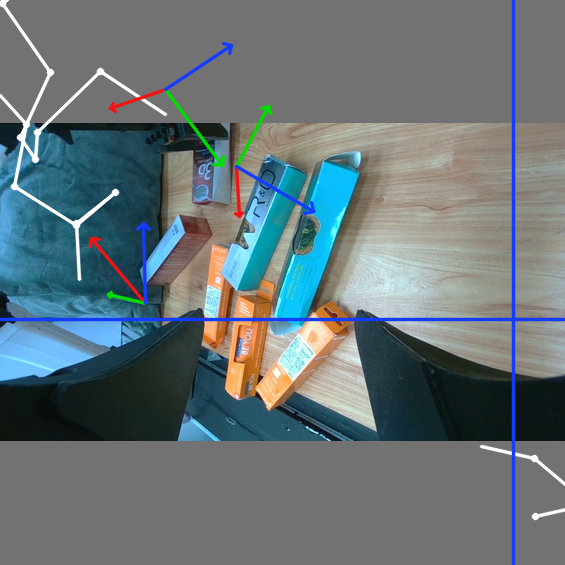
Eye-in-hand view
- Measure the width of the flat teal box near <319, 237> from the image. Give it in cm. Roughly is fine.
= 5
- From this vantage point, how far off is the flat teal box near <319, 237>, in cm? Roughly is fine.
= 32
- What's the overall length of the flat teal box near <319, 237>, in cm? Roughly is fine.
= 20
